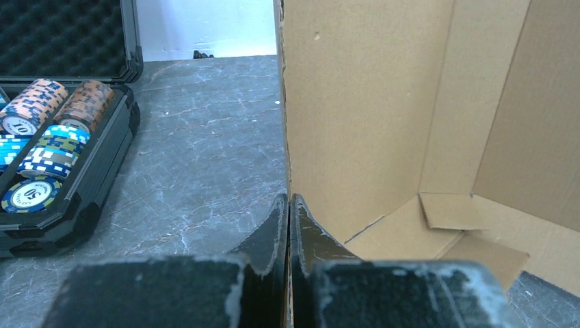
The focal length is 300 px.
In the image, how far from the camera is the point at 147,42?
0.513 m

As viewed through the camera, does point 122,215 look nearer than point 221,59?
Yes

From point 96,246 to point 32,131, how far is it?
14.3cm

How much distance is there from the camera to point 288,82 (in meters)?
0.167

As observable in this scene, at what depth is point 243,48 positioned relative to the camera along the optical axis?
0.558 m

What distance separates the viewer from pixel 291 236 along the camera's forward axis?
0.315 feet

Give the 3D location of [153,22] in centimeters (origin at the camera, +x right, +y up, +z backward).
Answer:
(-23.8, 24.1, -49.4)

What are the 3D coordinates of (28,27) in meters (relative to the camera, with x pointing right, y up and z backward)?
(-0.324, 0.167, -0.357)

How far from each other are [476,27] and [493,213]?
0.185 metres

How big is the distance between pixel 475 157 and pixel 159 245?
0.324 metres

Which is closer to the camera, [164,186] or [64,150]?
[64,150]

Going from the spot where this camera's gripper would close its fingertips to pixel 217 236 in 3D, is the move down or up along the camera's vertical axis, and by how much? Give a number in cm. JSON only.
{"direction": "down", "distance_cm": 5.1}

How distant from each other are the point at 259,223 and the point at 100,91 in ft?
0.772

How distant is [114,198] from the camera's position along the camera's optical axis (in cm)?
31.1

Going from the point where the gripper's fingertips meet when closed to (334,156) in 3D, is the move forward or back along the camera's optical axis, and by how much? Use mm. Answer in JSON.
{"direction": "forward", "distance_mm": 65}

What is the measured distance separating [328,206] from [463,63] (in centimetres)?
17.5

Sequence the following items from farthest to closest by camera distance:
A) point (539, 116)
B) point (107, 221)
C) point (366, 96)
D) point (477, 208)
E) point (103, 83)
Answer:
point (103, 83) > point (477, 208) > point (107, 221) > point (539, 116) > point (366, 96)

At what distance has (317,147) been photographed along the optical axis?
20.0 cm

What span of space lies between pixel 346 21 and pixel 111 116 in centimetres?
27.4

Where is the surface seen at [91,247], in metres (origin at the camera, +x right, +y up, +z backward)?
(-0.190, -0.077, -0.273)

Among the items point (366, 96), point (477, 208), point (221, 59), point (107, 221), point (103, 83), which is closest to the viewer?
point (366, 96)

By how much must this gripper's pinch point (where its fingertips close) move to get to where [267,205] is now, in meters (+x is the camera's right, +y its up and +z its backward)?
(-0.028, -0.025, -0.169)

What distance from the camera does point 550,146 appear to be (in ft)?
0.842

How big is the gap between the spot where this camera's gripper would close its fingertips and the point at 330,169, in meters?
0.075

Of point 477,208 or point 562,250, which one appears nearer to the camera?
point 562,250

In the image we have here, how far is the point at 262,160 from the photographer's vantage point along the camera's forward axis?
0.363 m

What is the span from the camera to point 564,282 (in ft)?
0.849
